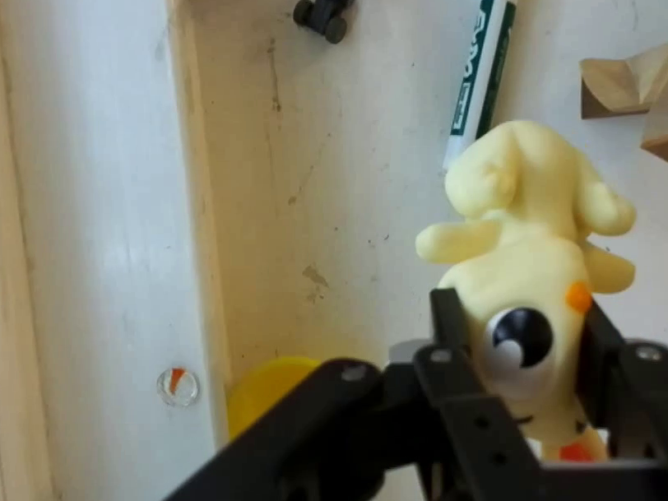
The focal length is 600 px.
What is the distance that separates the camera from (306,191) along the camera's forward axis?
1.050ft

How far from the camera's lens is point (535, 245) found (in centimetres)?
15.1

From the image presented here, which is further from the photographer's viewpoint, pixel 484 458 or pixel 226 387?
pixel 226 387

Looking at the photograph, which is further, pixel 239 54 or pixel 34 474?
pixel 239 54

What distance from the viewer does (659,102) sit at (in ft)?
0.695

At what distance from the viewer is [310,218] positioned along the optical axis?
320mm

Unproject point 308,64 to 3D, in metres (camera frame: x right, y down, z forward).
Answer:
(-0.013, -0.096, 0.316)

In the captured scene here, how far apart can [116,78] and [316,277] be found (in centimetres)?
13.1

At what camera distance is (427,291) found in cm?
30.2

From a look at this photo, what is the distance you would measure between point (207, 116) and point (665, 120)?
229 mm

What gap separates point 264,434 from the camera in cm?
10.4

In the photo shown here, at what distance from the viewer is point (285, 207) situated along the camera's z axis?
1.063 ft

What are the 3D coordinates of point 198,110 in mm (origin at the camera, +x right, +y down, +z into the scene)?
(-72, -75, 335)

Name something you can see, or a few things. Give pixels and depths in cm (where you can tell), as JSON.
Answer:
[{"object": "clear marble", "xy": [178, 387]}, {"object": "black-and-white eye", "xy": [521, 337], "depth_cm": 14.1}, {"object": "window sill", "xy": [104, 197]}]

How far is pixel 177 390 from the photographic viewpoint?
0.867 feet

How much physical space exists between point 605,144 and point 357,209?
12.5 centimetres

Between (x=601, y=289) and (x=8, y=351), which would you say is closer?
(x=601, y=289)
